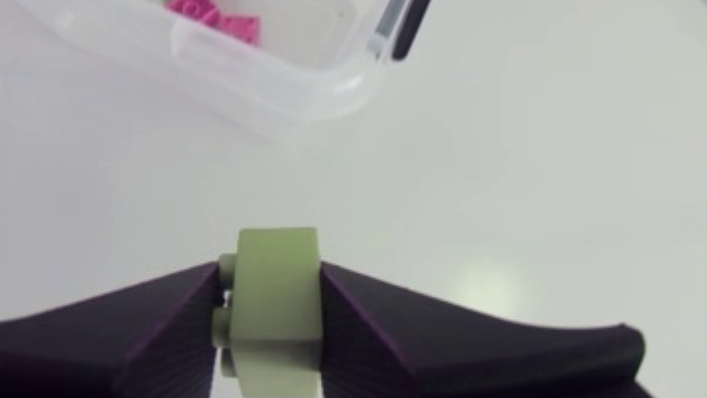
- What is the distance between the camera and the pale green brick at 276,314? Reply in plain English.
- Approximately 92 millimetres.
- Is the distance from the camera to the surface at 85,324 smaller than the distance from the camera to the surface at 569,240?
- Yes.
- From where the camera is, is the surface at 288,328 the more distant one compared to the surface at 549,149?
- No.
